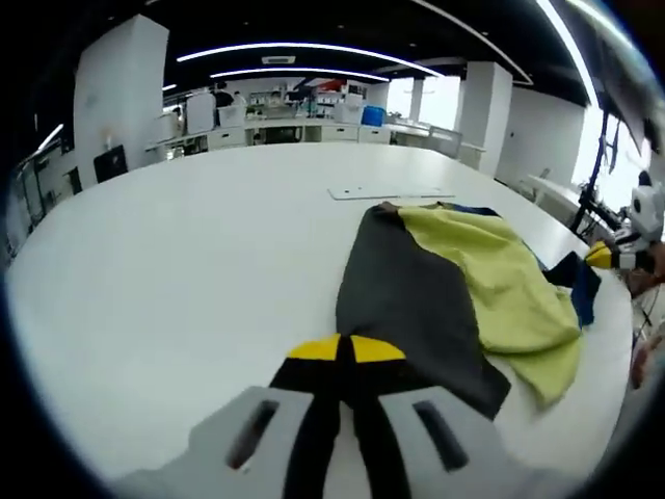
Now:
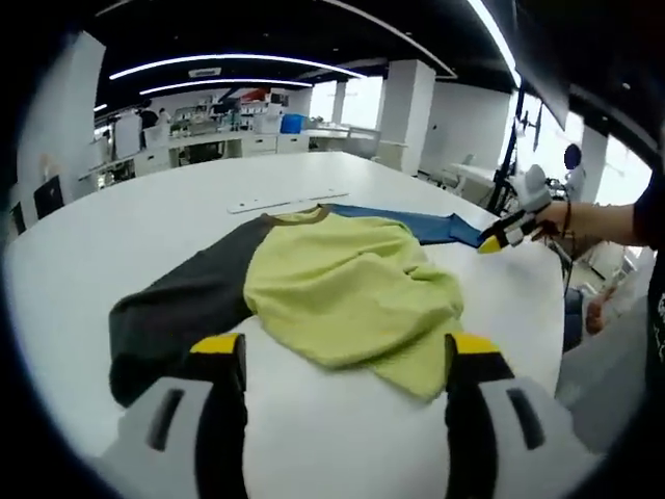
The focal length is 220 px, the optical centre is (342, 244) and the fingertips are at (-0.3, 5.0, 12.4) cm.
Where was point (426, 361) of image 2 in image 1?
[560, 369]
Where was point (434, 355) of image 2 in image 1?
[567, 366]
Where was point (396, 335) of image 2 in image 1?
[543, 339]
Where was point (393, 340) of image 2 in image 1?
[540, 343]
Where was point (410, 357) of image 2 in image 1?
[547, 361]
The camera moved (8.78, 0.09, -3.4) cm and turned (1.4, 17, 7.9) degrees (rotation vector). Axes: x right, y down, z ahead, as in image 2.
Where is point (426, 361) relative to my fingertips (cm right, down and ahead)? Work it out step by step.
In image 1: (560, 369)
Lens distortion: too large to triangulate
Estimated depth ≈ 17.6 cm
Right of the camera ≈ 8.1 cm
Down from the camera ≈ 11.2 cm
Offset = (right, down, depth) − fingertips = (8.1, 11.2, 17.6) − (-0.3, 5.0, 12.4) = (8.4, 6.2, 5.2) cm
Between the fingers? no
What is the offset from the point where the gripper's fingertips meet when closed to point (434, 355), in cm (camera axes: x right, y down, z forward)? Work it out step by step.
In image 1: (567, 366)
Lens distortion: too large to triangulate
Estimated depth ≈ 17.9 cm
Right of the camera ≈ 9.0 cm
Down from the camera ≈ 10.7 cm
Offset = (right, down, depth) − fingertips = (9.0, 10.7, 17.9) − (-0.3, 5.0, 12.4) = (9.3, 5.7, 5.5) cm
Between the fingers? no
